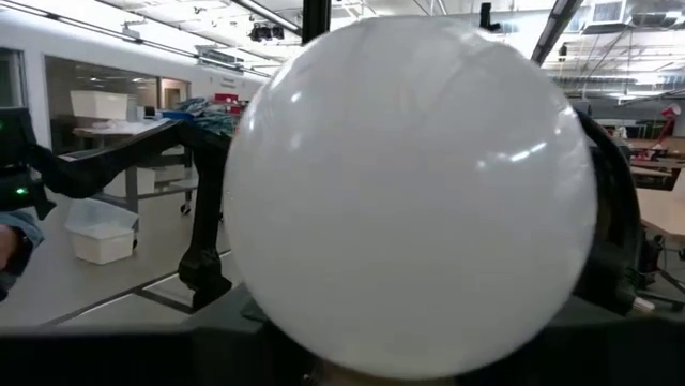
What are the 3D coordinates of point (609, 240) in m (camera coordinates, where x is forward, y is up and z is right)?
(0.130, -0.020, 0.102)

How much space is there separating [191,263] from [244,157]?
68.9 cm

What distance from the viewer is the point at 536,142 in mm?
55

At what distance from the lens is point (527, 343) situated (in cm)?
5.8

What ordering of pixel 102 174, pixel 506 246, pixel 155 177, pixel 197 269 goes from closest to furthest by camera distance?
pixel 506 246 → pixel 102 174 → pixel 197 269 → pixel 155 177

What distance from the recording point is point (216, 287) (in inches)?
27.31

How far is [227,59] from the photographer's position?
4.875m

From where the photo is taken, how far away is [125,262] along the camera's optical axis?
256.0cm

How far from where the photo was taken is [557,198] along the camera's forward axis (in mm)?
54

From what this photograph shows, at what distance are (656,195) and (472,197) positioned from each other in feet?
9.154

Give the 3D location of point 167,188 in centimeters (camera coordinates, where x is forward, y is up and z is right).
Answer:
(326.1, 1.0, -164.3)

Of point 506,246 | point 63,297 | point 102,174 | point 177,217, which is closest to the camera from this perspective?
point 506,246

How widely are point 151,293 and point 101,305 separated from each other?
26.3 centimetres

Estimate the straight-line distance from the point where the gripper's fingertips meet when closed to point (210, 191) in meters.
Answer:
0.617

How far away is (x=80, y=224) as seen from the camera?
2.578 m

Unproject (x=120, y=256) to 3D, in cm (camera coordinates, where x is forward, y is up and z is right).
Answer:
(258.0, -50.8, -165.9)

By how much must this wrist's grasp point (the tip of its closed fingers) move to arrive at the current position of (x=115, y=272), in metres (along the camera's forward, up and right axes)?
(2.274, -0.562, -1.581)

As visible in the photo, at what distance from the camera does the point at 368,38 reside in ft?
0.200

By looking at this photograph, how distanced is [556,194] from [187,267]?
0.721m

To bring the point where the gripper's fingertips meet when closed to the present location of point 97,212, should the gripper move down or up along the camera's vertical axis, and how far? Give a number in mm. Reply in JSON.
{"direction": "down", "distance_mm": 169}

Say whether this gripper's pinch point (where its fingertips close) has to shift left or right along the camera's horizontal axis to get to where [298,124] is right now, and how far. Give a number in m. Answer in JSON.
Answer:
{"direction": "left", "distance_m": 0.018}

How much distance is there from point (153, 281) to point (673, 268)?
392.4 centimetres

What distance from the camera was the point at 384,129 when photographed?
2.19 inches

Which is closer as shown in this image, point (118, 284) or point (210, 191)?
point (210, 191)

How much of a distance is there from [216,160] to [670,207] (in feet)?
7.361

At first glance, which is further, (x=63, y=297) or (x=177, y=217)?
(x=177, y=217)

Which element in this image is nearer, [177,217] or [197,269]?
[197,269]
